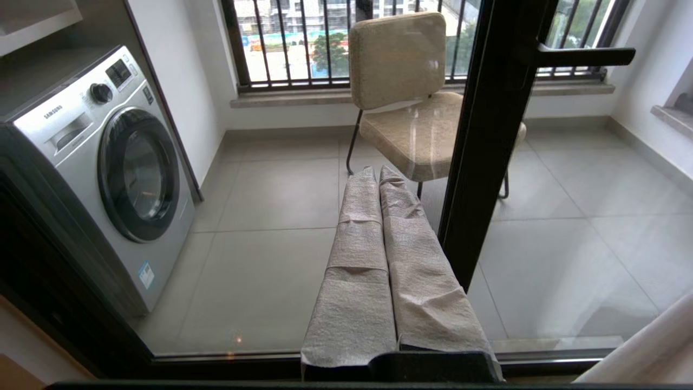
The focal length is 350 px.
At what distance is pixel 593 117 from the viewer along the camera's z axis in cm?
223.1

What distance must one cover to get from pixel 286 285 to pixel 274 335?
216mm

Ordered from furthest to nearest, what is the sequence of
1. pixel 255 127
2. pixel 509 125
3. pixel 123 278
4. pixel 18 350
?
1. pixel 255 127
2. pixel 123 278
3. pixel 18 350
4. pixel 509 125

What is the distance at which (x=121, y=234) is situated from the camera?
114.4 cm

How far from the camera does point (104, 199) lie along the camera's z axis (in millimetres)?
1063

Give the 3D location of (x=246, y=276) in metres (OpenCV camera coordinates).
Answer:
(-0.430, 0.304, 1.489)

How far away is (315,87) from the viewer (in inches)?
86.10

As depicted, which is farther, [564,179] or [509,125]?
[564,179]

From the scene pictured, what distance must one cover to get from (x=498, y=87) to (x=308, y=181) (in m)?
1.516

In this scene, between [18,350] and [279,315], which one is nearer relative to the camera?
[18,350]

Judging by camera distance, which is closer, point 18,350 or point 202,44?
point 18,350

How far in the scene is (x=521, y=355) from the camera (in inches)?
46.63

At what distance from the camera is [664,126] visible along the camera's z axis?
1883mm

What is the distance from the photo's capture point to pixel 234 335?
1.300 metres

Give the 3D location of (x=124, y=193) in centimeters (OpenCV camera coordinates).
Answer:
(-73.4, -3.6, 115.1)

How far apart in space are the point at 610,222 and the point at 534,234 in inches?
14.88

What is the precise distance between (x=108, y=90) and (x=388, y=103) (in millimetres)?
1159

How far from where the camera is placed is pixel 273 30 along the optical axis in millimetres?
1985

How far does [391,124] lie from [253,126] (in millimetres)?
1021

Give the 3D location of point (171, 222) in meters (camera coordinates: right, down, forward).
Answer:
(-0.730, 0.074, 1.457)

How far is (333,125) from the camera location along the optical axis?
2247 mm

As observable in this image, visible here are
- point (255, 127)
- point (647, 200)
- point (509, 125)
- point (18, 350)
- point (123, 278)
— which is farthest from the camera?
point (255, 127)

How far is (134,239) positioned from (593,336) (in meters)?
1.643
